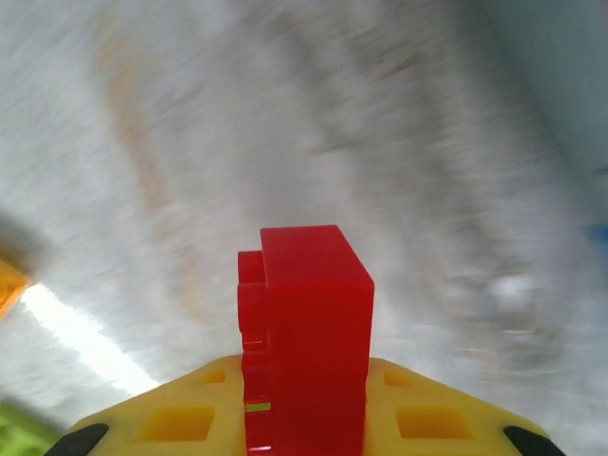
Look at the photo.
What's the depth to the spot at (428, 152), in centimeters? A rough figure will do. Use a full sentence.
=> The spot at (428, 152) appears at a camera distance of 19 cm.
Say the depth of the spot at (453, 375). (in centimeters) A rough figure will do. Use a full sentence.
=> Relative to the camera, the spot at (453, 375) sits at a depth of 22 cm.
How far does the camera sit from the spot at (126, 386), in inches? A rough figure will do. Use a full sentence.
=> The camera is separated from the spot at (126, 386) by 7 in.
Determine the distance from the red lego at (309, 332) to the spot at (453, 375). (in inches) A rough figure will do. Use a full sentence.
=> As the crow flies, the red lego at (309, 332) to the spot at (453, 375) is 7 in.
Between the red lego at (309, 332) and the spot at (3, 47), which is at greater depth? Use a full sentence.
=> Depth comparison of the red lego at (309, 332) and the spot at (3, 47): the farther is the spot at (3, 47).
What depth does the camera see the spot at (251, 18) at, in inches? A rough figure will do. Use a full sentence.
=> From the lens, the spot at (251, 18) is about 6 in away.
